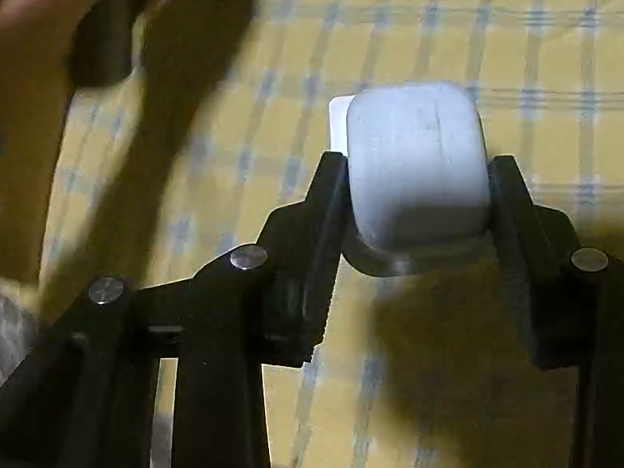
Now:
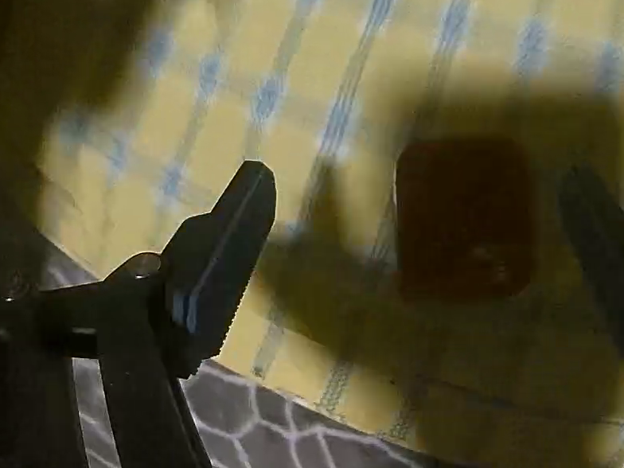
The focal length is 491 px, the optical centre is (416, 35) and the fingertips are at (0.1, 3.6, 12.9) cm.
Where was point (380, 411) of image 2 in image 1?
out of view
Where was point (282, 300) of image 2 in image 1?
[306, 403]
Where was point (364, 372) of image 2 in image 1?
[377, 451]
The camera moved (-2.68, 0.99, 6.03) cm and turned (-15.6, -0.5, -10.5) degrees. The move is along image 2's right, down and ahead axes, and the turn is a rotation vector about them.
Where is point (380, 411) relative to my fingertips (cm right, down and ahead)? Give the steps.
In image 1: out of view, so can't triangulate
Depth ~ 14.2 cm
Right of the camera ~ -1.3 cm
Down from the camera ~ 13.9 cm
From the fingertips = (right, down, depth) - fingertips = (-1.3, 13.9, 14.2) - (0.1, 3.6, 12.9) = (-1.4, 10.3, 1.3) cm
Between the fingers? no
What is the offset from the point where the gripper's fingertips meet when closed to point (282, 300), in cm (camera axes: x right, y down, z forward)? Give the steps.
In image 1: (306, 403)
Lens distortion: too large to triangulate
Depth ~ 15.8 cm
Right of the camera ~ -5.0 cm
Down from the camera ~ 9.8 cm
From the fingertips = (right, down, depth) - fingertips = (-5.0, 9.8, 15.8) - (0.1, 3.6, 12.9) = (-5.1, 6.2, 2.9) cm
Between the fingers? no
